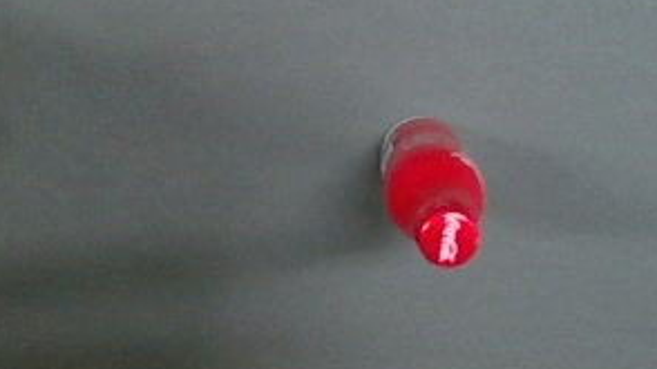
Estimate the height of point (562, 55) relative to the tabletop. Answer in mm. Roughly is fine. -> 0
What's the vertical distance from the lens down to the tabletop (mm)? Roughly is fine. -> 559
